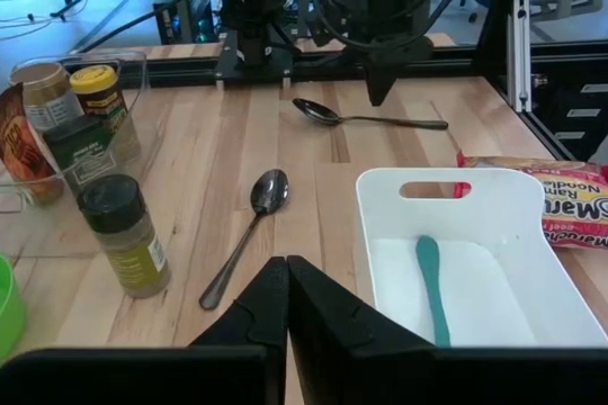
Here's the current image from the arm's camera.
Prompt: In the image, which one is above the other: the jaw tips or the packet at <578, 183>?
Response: the packet at <578, 183>

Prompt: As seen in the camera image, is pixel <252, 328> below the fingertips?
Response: yes

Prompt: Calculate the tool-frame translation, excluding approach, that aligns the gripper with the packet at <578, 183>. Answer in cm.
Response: right 27.1 cm; down 3.4 cm

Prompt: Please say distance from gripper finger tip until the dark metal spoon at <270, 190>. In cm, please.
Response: 27.6 cm

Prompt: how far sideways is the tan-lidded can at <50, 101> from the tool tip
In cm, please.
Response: left 24.0 cm

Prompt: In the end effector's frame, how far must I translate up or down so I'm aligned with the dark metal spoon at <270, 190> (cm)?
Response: down 6.0 cm

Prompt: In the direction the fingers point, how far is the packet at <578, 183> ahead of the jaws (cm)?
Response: 20.9 cm

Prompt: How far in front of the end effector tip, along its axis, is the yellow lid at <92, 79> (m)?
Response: 0.317 m

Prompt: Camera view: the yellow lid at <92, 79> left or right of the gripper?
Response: left

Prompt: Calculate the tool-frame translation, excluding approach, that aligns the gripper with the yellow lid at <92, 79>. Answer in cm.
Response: left 18.8 cm; up 5.1 cm

